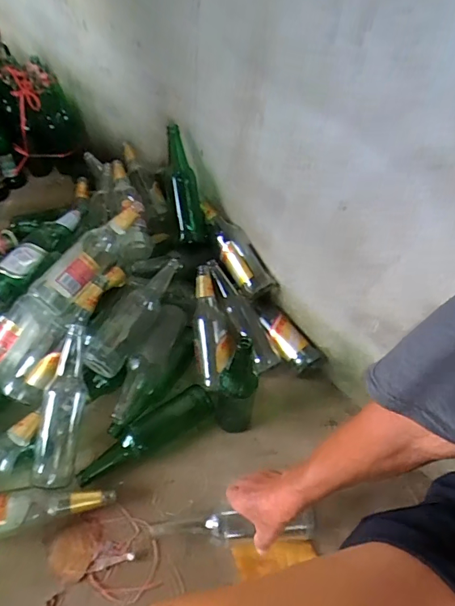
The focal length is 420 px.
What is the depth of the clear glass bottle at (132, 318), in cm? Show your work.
Edges: (175, 258), (92, 371)
Physical size ~ 27.1 cm
Size in pixels = sqrt((175 - 92)**2 + (371 - 258)**2) = 140 px
Depth = focal length * physical size / size in pixels = 420 * 27.1 / 140 = 81.3 cm
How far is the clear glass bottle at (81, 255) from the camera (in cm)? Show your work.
Edges: (44, 304), (142, 208)
Physical size ~ 25.7 cm
Size in pixels = sqrt((142 - 44)**2 + (304 - 208)**2) = 137 px
Depth = focal length * physical size / size in pixels = 420 * 25.7 / 137 = 78.8 cm
